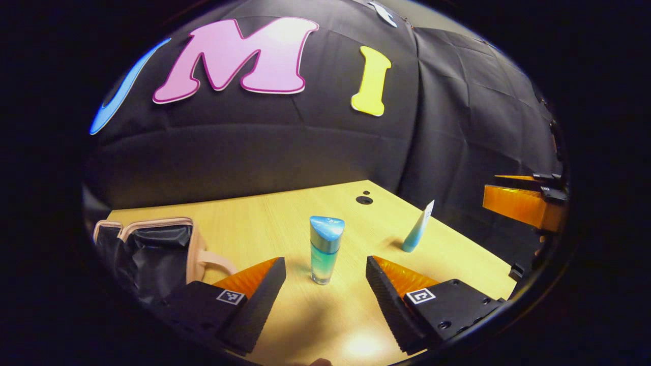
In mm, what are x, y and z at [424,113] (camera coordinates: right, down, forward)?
(442, -382, 595)

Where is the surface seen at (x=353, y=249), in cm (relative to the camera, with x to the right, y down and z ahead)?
(5.1, 14.8, 31.7)

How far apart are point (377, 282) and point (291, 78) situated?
0.431 m

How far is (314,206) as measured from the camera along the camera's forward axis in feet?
1.486

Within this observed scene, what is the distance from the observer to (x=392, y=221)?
42.1 cm

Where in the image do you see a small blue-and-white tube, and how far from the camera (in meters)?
(418,227), 0.279 meters

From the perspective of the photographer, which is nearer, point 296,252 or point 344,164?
point 296,252

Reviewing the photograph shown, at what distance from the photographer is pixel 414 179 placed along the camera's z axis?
0.737 metres

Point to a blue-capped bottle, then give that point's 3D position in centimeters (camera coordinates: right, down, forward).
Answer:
(325, 248), at (-0.4, 7.5, 16.3)

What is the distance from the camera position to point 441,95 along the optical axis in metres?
0.515

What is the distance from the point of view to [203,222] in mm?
311

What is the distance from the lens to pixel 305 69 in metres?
0.296

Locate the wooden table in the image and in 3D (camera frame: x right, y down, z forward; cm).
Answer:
(285,213), at (-11.2, 7.8, 40.8)

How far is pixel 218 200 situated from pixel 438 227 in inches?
25.58

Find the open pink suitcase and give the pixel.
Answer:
(152, 254)

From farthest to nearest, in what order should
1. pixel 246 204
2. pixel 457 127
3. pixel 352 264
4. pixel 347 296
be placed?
pixel 457 127
pixel 246 204
pixel 352 264
pixel 347 296

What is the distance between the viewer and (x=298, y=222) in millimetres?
383

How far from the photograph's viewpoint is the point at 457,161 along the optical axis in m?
0.567

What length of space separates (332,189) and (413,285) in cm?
48.8

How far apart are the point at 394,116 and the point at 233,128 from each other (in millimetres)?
524
